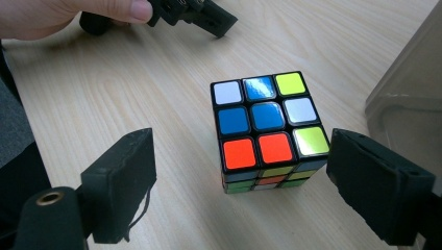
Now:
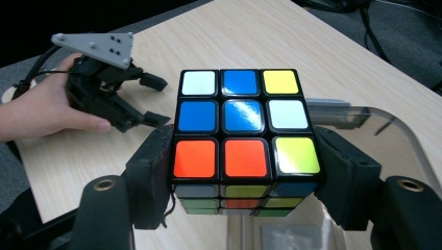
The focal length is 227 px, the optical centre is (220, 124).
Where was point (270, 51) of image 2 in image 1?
out of view
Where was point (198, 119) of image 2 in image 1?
moved
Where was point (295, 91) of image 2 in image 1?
moved
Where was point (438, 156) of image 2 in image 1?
out of view
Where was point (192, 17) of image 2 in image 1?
out of view
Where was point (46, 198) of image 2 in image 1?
[50, 134]
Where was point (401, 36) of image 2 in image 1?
out of view
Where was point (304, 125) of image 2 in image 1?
moved
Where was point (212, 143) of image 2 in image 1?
moved
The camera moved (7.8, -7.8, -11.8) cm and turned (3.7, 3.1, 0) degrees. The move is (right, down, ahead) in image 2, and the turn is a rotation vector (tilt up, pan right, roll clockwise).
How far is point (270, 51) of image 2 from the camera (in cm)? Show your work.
Match in image 1: out of view, so can't triangulate
Depth ≈ 44.1 cm
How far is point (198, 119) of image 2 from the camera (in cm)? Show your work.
Match in image 1: it moved, so can't triangulate
Depth ≈ 9.2 cm
